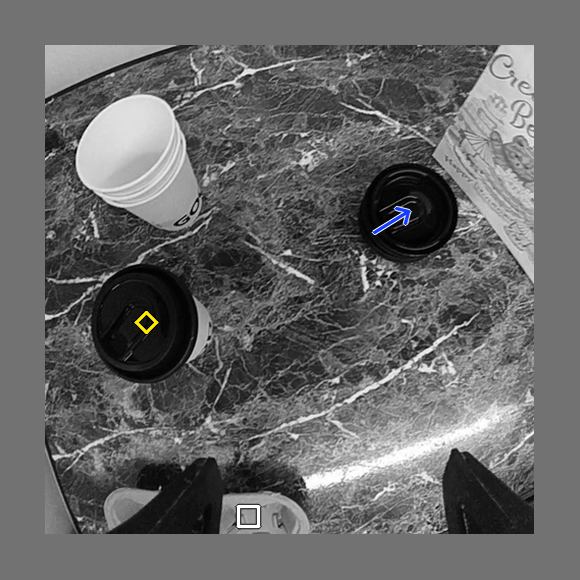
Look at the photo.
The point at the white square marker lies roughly 30.3cm from the fingertips.
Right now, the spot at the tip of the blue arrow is 27.8cm from the gripper tips.
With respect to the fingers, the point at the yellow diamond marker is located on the left.
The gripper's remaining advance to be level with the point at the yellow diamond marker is 13.1cm.
